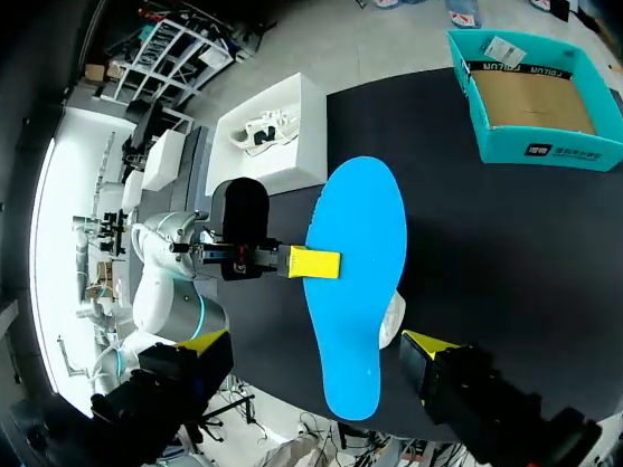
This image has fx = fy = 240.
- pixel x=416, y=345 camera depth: 9 centimeters
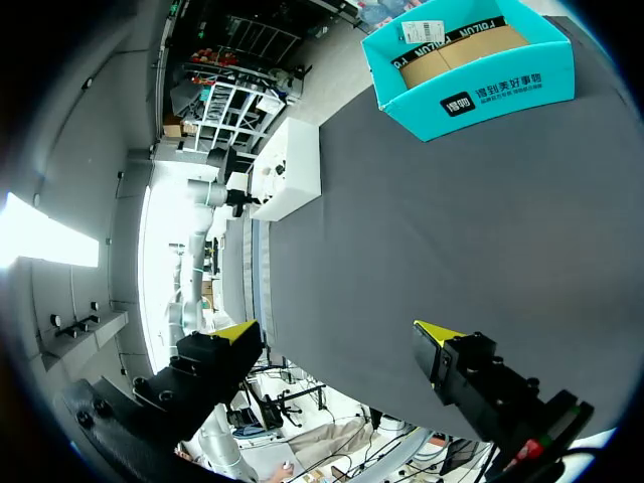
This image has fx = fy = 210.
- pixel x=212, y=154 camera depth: 370 centimeters
